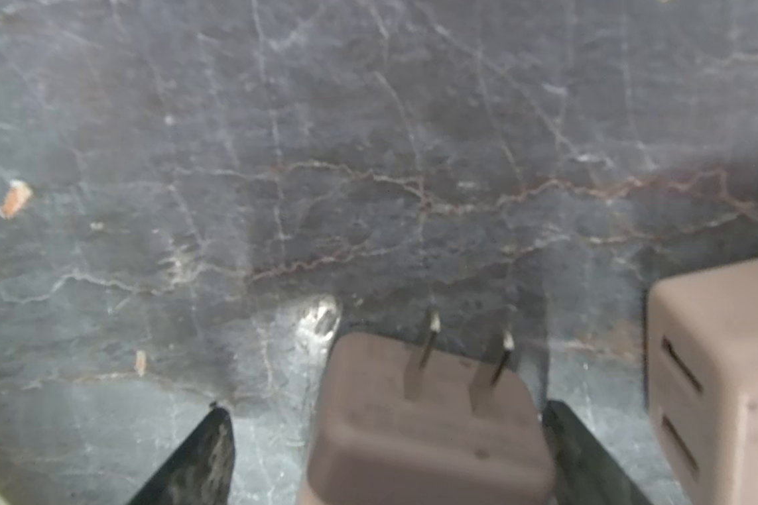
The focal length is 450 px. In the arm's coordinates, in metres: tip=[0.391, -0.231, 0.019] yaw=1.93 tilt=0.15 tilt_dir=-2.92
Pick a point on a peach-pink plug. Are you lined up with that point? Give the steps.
Peach-pink plug: at (425, 444)
Going straight down, the gripper lands at: (378, 449)
Offset right in the picture ≈ 0.007 m
Offset up in the picture ≈ 0.019 m
Picture right, in the arm's axes = (cos(yaw), sin(yaw)) = (cos(1.93), sin(1.93)) = (-0.352, 0.936)
Picture up, in the arm's axes = (-sin(yaw), cos(yaw)) = (-0.936, -0.352)
Move = offset right × picture right + offset up × picture up = 0.007 × (-0.352, 0.936) + 0.019 × (-0.936, -0.352) = (-0.020, 0.000) m
Goal = tip + move = (0.391, -0.231) + (-0.020, 0.000) = (0.371, -0.231) m
Length of the move = √((-0.020)² + 0.000²) = 0.02000 m
Lined up (within 0.02 m)? 0.02000 ≥ 0.02, so no
